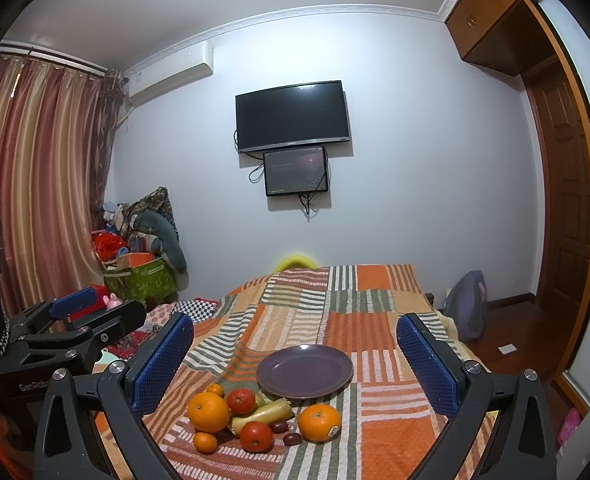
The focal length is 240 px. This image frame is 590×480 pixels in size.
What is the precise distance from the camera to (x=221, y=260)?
1704mm

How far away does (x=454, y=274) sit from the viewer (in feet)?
4.802

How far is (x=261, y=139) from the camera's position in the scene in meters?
1.453

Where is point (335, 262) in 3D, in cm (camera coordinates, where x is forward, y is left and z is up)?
(158.4, -26.6, -14.7)

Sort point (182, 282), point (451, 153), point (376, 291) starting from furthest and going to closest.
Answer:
point (182, 282) → point (451, 153) → point (376, 291)

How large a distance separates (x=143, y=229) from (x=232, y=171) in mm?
796

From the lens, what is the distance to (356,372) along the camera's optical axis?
412 millimetres

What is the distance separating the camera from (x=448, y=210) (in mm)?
1403

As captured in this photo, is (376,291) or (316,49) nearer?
(376,291)

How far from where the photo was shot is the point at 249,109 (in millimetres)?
1432

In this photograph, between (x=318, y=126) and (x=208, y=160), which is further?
(x=208, y=160)

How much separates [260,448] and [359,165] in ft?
4.968

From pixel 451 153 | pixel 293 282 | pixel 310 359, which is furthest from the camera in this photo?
pixel 451 153

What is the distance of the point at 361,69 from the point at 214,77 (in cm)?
109.9

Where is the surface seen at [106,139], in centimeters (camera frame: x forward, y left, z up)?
(152.9, 169.4, 93.0)

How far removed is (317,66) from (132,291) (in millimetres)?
2015

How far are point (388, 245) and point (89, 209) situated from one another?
2334 millimetres

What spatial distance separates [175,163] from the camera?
1645 millimetres

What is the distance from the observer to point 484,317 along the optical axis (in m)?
1.170

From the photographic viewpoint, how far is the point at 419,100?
4.298ft

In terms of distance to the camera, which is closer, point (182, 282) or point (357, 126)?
point (357, 126)

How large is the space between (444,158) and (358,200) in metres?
0.701

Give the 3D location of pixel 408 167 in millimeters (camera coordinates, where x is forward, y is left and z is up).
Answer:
(1407, -741, 480)
